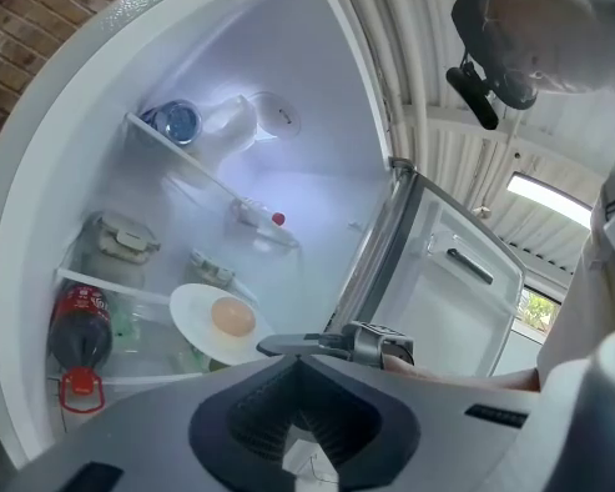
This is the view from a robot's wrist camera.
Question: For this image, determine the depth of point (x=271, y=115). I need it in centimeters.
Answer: Roughly 35.9cm.

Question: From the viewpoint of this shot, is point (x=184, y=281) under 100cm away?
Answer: Yes.

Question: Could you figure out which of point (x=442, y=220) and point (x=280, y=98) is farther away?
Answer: That's point (x=442, y=220).

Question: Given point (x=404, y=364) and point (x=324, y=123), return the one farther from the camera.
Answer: Probably point (x=324, y=123).

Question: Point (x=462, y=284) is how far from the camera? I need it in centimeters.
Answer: Somewhere near 35.3cm.

